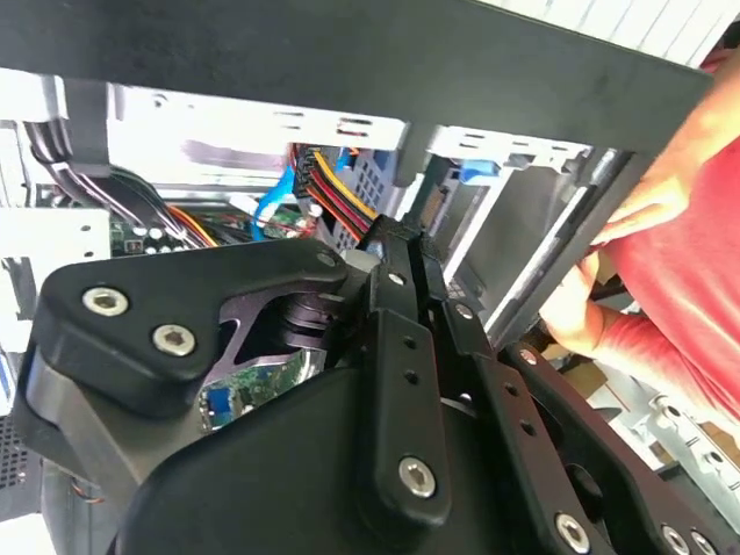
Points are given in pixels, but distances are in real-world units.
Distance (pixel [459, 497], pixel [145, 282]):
6cm.
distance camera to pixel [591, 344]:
78cm.
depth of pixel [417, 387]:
8cm.
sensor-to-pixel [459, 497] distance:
7cm.
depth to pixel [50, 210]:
13cm.
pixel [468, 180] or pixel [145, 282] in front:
Pixel [145, 282].
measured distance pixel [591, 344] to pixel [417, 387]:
79cm.
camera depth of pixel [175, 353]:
7cm.
